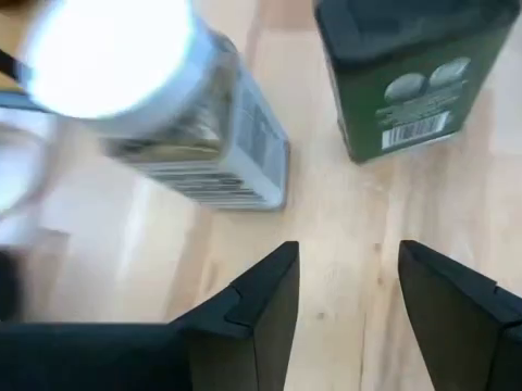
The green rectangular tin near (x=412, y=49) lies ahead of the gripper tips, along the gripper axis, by 0.5 in.
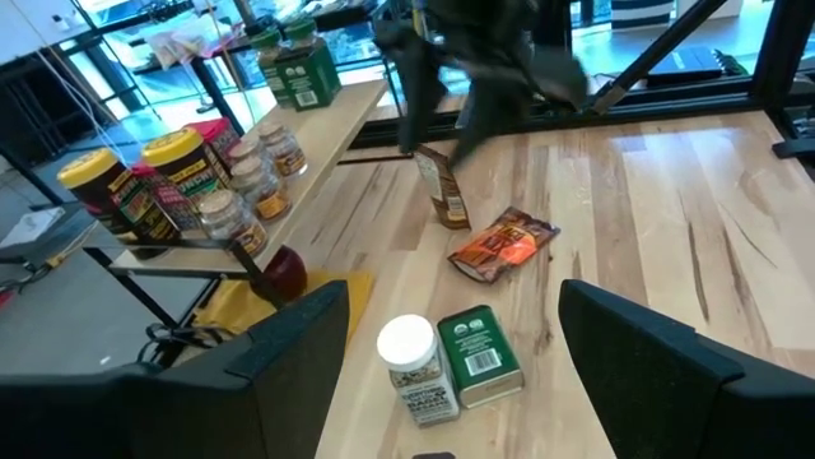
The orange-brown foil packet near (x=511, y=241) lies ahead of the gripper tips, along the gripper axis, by 14.6 in.
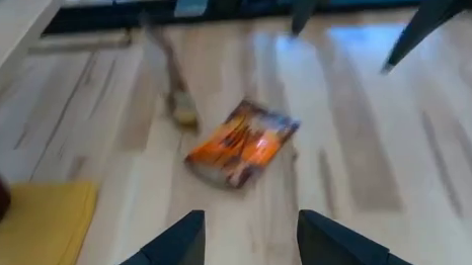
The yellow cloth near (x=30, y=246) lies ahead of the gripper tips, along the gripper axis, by 6.8 in.
